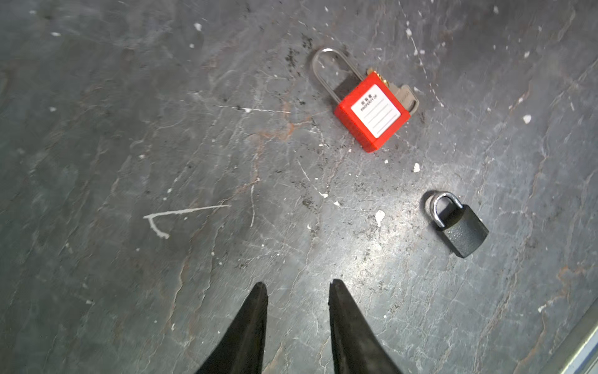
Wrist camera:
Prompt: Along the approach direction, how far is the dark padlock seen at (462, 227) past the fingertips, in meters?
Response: Approximately 0.073 meters

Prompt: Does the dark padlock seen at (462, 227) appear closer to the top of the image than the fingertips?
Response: Yes

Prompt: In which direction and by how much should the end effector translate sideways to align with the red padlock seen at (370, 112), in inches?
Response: 2.3 inches to the right

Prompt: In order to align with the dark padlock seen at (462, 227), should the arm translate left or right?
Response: Right

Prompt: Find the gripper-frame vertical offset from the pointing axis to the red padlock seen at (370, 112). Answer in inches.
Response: 2.2 inches up

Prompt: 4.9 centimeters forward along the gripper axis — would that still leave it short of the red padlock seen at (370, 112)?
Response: Yes

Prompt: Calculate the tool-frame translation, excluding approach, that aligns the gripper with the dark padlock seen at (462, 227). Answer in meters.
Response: 0.136 meters to the right; 0.024 meters down

